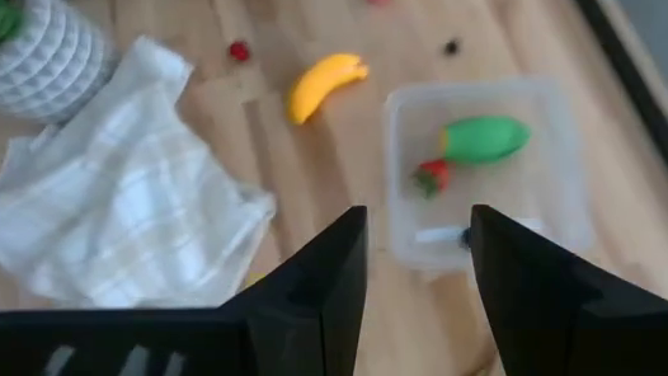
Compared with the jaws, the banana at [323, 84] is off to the left.
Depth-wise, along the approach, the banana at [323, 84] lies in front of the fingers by 34.1 centimeters.
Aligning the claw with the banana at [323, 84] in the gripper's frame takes 7.7 centimeters left and 3.2 centimeters down.
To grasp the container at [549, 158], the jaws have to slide right.
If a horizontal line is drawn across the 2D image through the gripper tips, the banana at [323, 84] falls above it.
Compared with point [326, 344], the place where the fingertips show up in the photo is higher.
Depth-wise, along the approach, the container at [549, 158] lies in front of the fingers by 30.7 centimeters.
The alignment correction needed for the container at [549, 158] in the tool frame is 16.1 centimeters right and 10.3 centimeters down.
